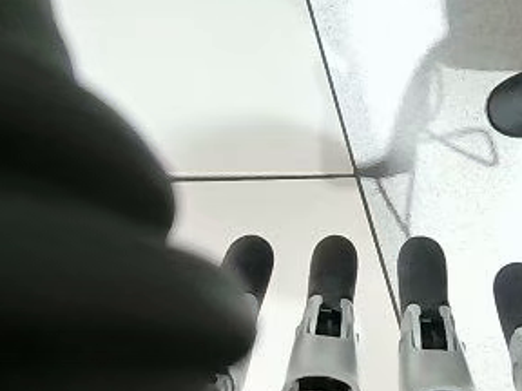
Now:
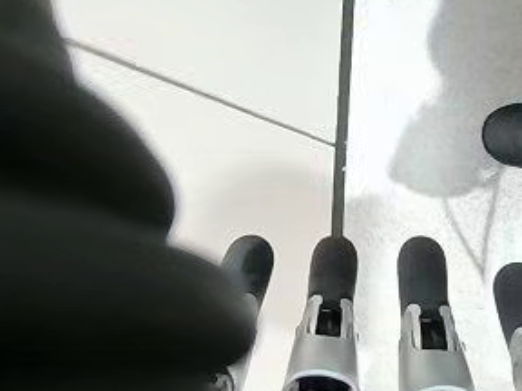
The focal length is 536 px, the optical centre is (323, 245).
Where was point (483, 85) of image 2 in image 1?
[470, 68]
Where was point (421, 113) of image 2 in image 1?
[419, 113]
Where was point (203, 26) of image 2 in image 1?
[221, 107]
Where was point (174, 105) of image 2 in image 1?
[225, 196]
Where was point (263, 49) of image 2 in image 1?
[272, 107]
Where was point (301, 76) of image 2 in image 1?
[307, 119]
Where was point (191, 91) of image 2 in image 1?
[231, 175]
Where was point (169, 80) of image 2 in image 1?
[213, 173]
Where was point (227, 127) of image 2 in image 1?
[270, 196]
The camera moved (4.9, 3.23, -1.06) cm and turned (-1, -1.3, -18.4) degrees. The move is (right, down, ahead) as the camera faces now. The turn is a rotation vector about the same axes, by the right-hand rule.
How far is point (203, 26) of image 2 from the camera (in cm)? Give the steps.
Same point in image 1: (221, 107)
Lens distortion: small
Without the rotation = (221, 107) rotated by (1, 1.3, 18.4) degrees = (283, 74)
Parallax in x = 283 - 203 = 80 px
Pixels from centre = 283 - 323 = -40 px
Depth = (focal length * move right - pixels from centre * move ahead) / parallax = (536 * 4.9 - (-40) * (-1.06)) / 80 = (2626.4 - 42.4) / 80 = 2584 / 80 = 32.3 cm
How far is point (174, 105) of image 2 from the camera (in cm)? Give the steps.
Same point in image 1: (225, 196)
Lens distortion: small
Without the rotation = (225, 196) rotated by (1, 1.3, 18.4) degrees = (259, 160)
Parallax in x = 259 - 174 = 85 px
Pixels from centre = 259 - 323 = -64 px
Depth = (focal length * move right - pixels from centre * move ahead) / parallax = (536 * 4.9 - (-64) * (-1.06)) / 85 = (2626.4 - 67.84) / 85 = 2558.56 / 85 = 30.1 cm
